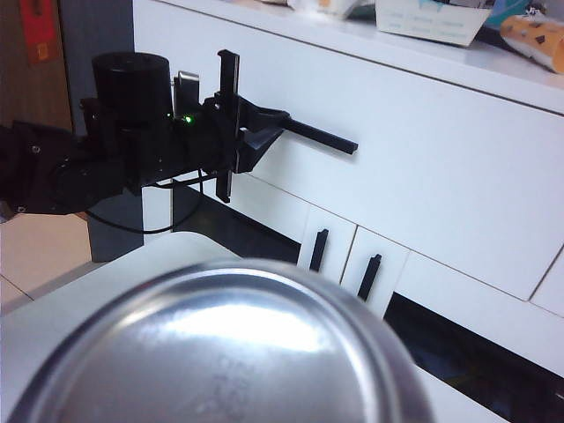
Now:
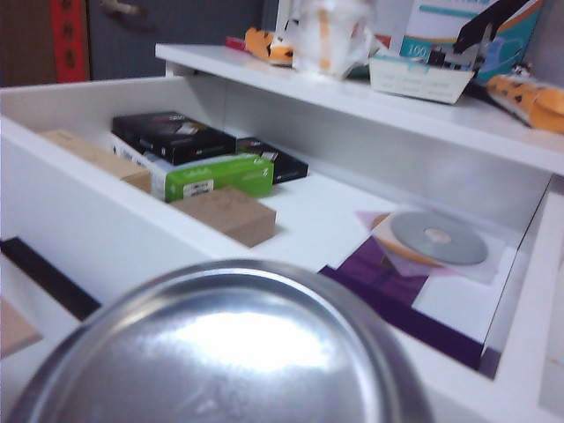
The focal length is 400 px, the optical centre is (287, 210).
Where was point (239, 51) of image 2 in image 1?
out of view
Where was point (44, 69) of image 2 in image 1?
out of view
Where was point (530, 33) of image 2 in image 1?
out of view
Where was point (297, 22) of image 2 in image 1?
out of view
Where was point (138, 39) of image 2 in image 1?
out of view
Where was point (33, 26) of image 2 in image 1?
out of view
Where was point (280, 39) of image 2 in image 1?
out of view
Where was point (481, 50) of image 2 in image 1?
out of view
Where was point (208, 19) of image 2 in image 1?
out of view
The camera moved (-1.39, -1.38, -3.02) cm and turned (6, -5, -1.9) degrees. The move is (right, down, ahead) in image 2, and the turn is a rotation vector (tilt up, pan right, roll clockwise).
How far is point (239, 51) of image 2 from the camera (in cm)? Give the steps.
Match in image 1: out of view, so can't triangulate
Depth by eye: about 68.5 cm
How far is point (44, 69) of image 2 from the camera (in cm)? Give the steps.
Match in image 1: out of view, so can't triangulate
Depth by eye: about 172.1 cm
